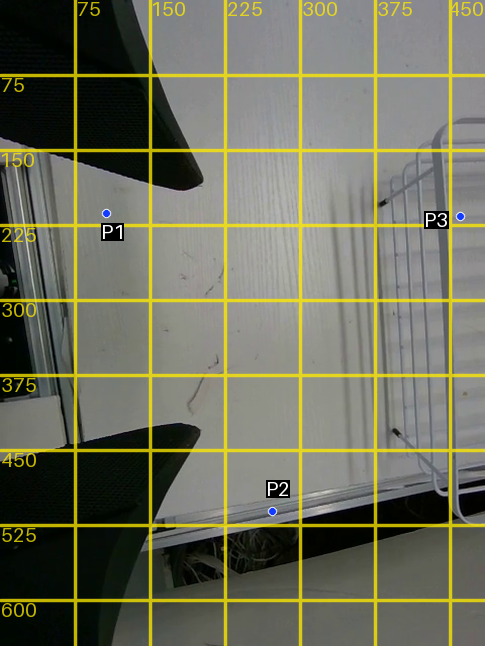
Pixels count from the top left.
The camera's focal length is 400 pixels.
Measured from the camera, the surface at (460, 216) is 40.5 cm away.
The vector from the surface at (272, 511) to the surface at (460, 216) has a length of 35.8 cm.
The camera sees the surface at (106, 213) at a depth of 35.1 cm.
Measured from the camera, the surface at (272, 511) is 39.6 cm away.
